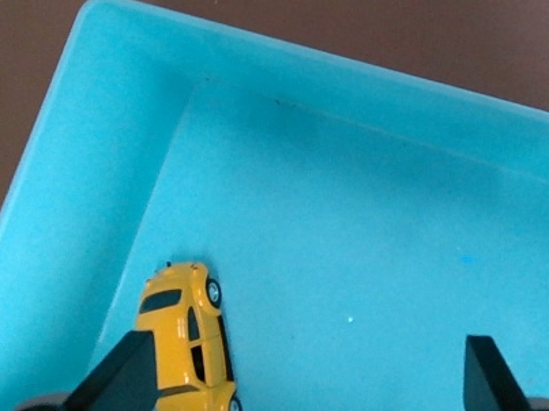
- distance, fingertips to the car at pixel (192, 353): 15.6 cm
